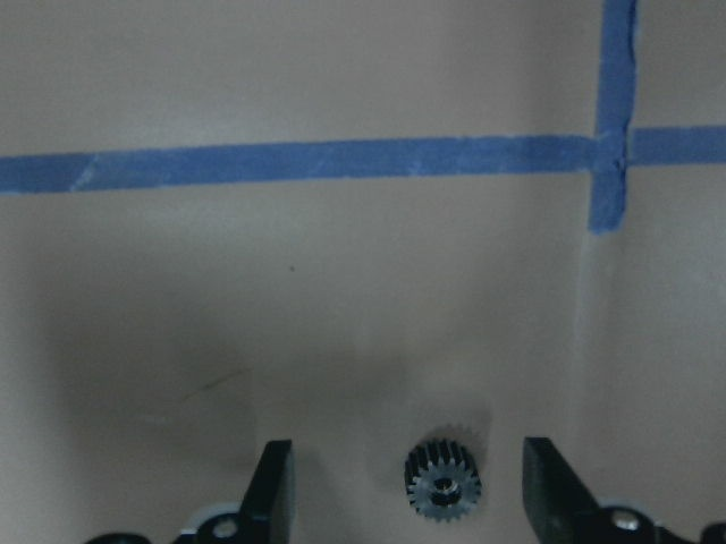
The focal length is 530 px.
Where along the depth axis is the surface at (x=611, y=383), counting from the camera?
From the viewpoint of this photo, the surface at (x=611, y=383) is 0.155 meters away.

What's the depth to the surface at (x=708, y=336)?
The camera is separated from the surface at (x=708, y=336) by 0.152 meters.

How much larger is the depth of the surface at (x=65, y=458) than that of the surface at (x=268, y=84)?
The distance from the camera to the surface at (x=65, y=458) exceeds that to the surface at (x=268, y=84) by 0.025 meters.

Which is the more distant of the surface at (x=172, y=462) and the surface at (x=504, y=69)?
Of the surface at (x=172, y=462) and the surface at (x=504, y=69), the camera is farther from the surface at (x=172, y=462).

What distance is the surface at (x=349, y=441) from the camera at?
The surface at (x=349, y=441) is at a depth of 0.159 meters.

